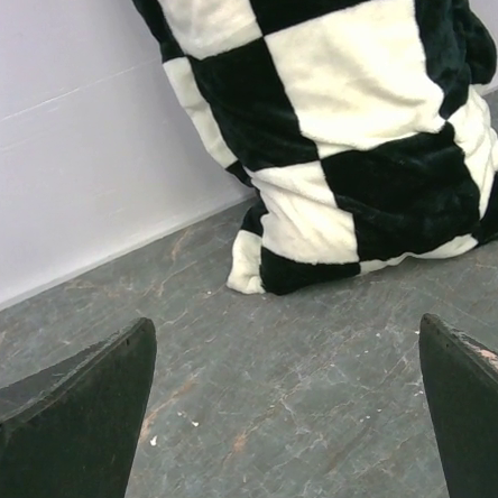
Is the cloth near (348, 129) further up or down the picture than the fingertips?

Up.

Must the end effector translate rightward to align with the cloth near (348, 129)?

Yes.

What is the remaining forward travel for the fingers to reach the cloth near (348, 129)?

Approx. 13.6 in.

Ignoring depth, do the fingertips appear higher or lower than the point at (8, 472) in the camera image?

Higher.

